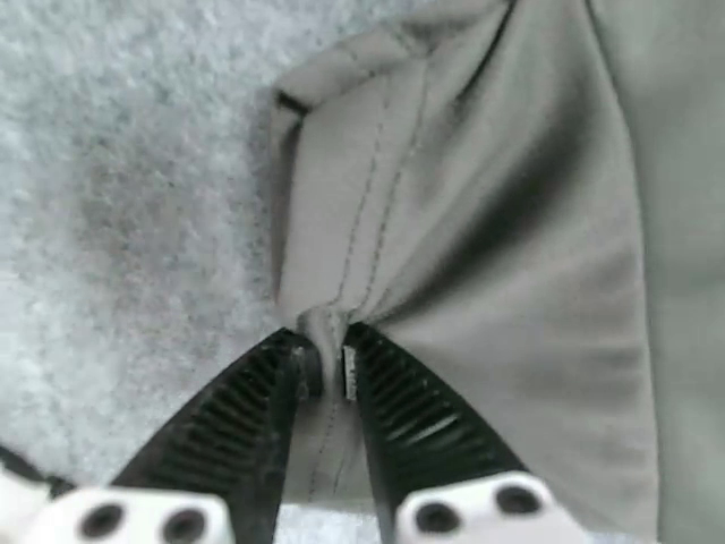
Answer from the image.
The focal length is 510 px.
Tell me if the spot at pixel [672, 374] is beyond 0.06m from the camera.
yes
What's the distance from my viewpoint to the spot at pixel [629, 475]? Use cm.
Along the camera's viewing axis, the spot at pixel [629, 475] is 13.5cm out.
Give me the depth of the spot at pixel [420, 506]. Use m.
Looking through the camera, the spot at pixel [420, 506] is about 0.074m away.
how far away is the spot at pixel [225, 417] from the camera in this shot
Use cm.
Along the camera's viewing axis, the spot at pixel [225, 417] is 9.5cm out.
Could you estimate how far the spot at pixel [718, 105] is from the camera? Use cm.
The spot at pixel [718, 105] lies at roughly 8.8cm from the camera.
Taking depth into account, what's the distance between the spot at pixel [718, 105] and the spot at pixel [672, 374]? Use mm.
The 3D distance between the spot at pixel [718, 105] and the spot at pixel [672, 374] comes to 63mm.
